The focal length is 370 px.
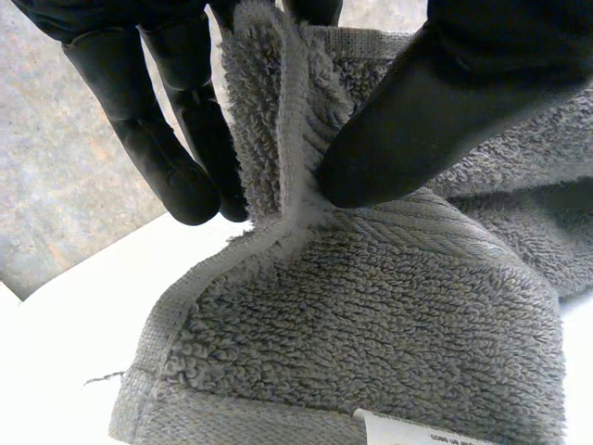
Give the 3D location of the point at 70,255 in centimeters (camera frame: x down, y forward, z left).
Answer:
(5.3, 64.0, 40.2)

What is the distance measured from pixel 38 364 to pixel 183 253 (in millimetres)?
225

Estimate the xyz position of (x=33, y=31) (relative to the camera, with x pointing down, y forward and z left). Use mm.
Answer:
(-284, 527, 385)

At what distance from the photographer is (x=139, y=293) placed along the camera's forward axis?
19.71 inches

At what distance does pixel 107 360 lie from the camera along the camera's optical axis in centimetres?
42.1

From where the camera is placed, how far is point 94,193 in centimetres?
62.2

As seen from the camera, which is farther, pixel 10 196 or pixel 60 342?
pixel 10 196

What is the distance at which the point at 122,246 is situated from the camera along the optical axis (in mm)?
633

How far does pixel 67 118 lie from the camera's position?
0.575 m

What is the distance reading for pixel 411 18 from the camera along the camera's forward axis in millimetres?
722

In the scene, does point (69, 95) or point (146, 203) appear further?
point (146, 203)

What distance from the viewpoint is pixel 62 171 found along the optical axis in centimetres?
59.5

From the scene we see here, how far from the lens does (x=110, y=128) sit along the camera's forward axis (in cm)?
60.0

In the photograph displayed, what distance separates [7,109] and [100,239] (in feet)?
0.791

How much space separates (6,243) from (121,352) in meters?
0.354

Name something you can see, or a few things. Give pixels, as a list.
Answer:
- small white label [435,430]

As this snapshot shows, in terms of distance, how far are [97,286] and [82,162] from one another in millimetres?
210
